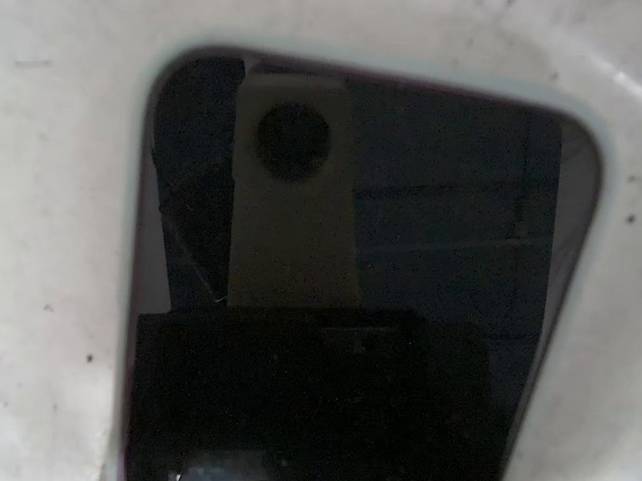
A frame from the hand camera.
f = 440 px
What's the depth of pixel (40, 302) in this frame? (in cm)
7.5cm
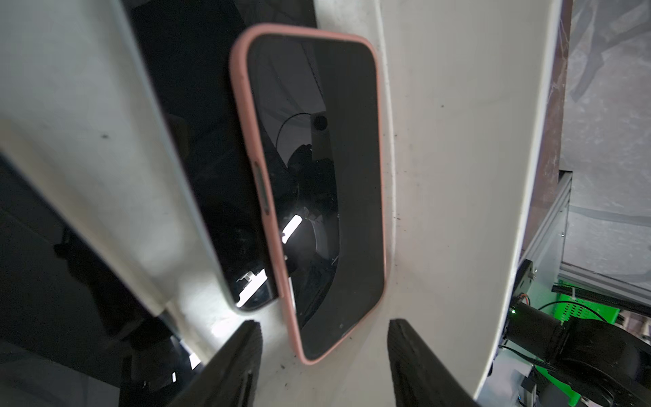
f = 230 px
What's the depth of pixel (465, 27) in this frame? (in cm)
10.7cm
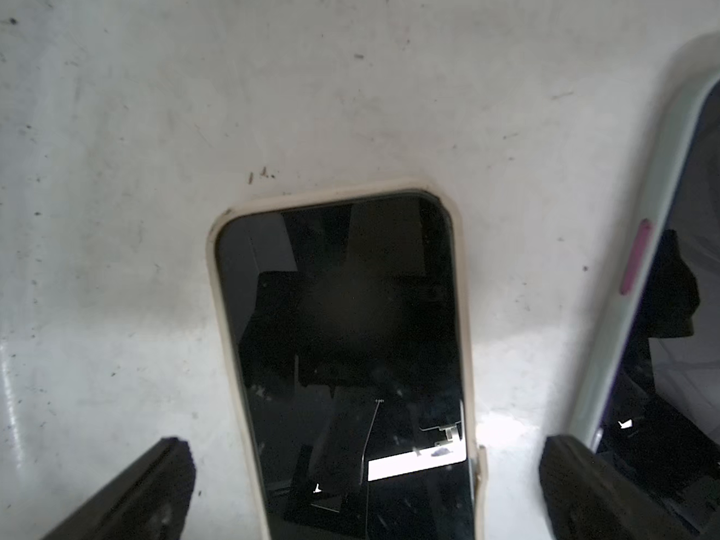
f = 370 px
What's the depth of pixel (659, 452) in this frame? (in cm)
12.1cm
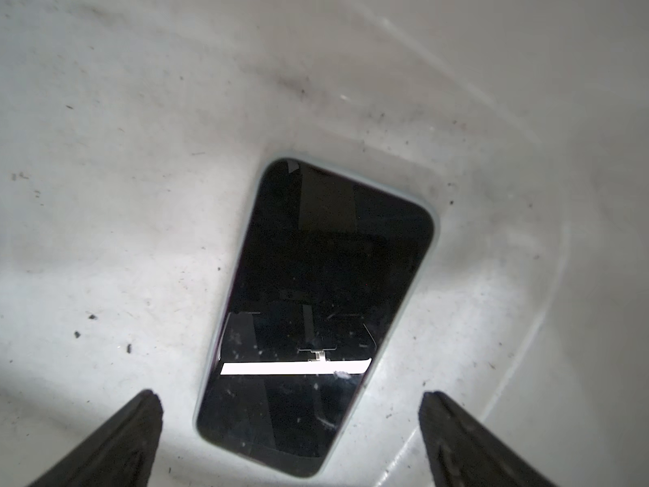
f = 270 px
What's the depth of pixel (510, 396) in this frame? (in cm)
13.6cm
